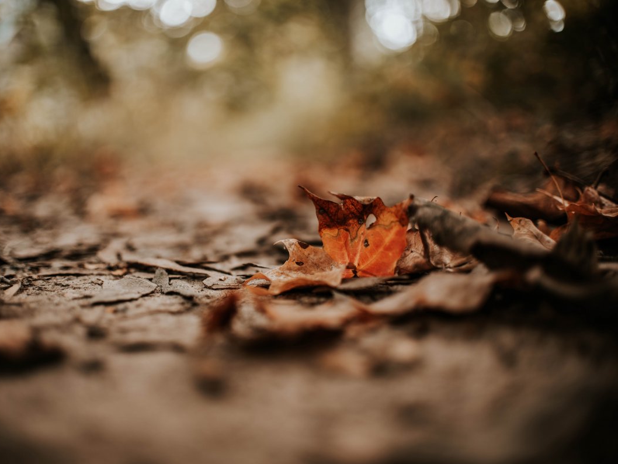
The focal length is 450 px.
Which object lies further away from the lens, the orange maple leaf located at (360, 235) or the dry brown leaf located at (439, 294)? Farther: the orange maple leaf
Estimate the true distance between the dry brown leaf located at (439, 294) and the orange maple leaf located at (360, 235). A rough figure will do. Roughly 82mm in a straight line.
